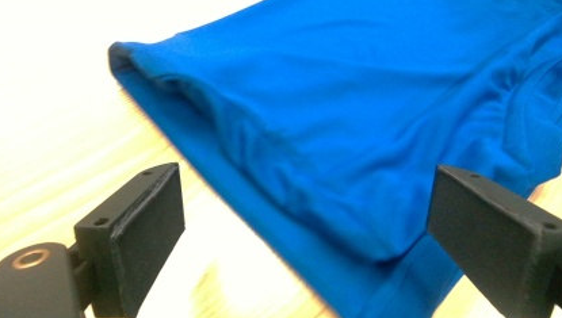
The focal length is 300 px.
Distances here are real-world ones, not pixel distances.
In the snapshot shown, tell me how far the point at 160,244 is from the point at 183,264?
45 millimetres

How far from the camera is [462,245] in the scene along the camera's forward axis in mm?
81

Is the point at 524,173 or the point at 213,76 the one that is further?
the point at 213,76

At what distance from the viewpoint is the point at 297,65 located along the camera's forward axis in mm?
194

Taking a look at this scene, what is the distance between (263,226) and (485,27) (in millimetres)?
234

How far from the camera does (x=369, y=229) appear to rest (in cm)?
12.7

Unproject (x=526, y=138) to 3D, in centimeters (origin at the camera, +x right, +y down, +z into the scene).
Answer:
(12.8, -1.1, 15.3)

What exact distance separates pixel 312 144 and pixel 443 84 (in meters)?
0.101

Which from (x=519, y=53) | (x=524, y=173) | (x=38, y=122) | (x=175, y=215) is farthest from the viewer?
(x=519, y=53)

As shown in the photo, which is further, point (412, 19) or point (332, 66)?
point (412, 19)

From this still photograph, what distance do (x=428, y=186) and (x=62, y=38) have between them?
0.254 metres

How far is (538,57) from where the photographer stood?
0.200m

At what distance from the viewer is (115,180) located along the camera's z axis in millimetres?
143

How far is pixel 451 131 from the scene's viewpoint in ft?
0.529

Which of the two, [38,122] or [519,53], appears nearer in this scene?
[38,122]

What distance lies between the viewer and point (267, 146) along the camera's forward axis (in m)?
0.154

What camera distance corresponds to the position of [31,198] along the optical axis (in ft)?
0.449

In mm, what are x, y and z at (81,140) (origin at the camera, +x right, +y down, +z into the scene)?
(-107, -10, 157)

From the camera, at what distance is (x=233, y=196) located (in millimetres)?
139

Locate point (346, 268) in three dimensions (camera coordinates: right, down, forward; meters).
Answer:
(0.027, 0.046, 0.122)

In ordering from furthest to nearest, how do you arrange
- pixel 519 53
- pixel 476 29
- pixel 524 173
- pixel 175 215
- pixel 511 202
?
pixel 476 29 > pixel 519 53 > pixel 524 173 > pixel 175 215 > pixel 511 202

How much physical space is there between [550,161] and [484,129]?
3.3cm

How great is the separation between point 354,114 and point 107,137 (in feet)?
0.453
